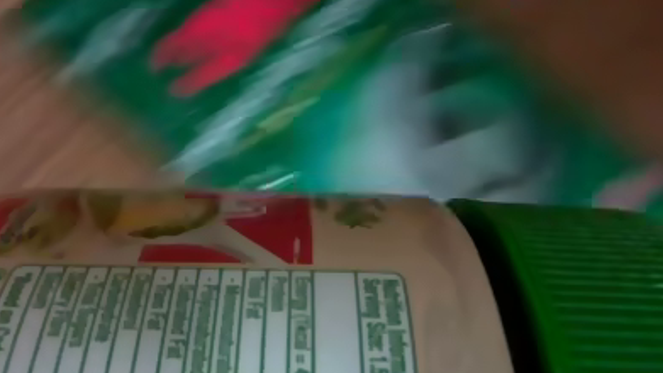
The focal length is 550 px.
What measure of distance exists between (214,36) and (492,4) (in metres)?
0.122

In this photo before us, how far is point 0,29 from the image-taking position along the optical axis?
0.246m

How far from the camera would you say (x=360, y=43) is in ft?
0.785

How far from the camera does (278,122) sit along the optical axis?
23.3cm

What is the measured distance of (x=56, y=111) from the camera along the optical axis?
24.0cm

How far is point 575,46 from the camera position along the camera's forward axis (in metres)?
0.243

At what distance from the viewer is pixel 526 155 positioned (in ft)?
0.765

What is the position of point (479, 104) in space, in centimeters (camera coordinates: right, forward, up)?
(6.1, 23.6, 3.4)

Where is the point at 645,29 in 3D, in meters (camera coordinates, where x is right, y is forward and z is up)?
(0.133, 0.246, 0.066)

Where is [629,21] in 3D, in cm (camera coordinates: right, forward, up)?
(12.7, 24.6, 7.0)

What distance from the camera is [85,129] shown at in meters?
0.238

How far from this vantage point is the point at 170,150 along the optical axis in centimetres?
23.4

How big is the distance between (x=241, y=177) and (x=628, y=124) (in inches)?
6.38

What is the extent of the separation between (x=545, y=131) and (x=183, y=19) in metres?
0.161

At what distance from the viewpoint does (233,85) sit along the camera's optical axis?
0.772ft

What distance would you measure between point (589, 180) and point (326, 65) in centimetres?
11.8

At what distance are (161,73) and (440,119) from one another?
0.398 ft

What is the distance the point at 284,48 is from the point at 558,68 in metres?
0.116
